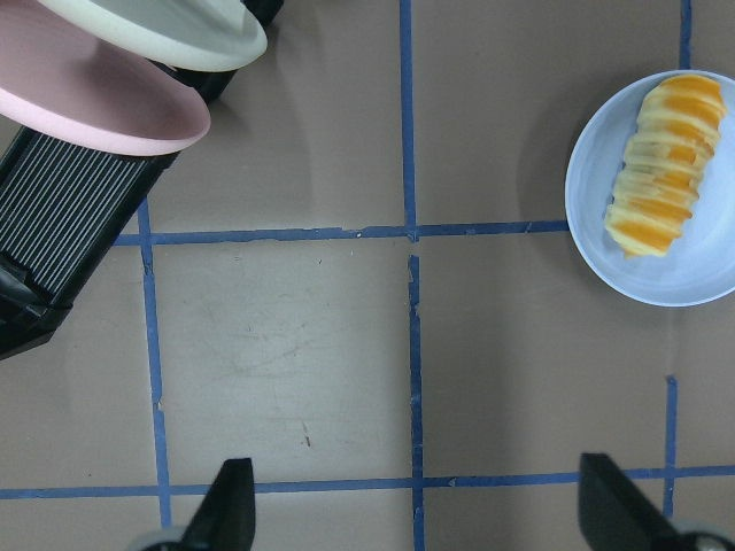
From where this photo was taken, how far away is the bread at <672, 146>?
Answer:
Roughly 42.8cm.
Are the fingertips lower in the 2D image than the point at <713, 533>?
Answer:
No.
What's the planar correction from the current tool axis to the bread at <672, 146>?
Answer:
Right: 22.8cm, then up: 13.2cm.
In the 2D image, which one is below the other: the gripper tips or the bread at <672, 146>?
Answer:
The gripper tips.
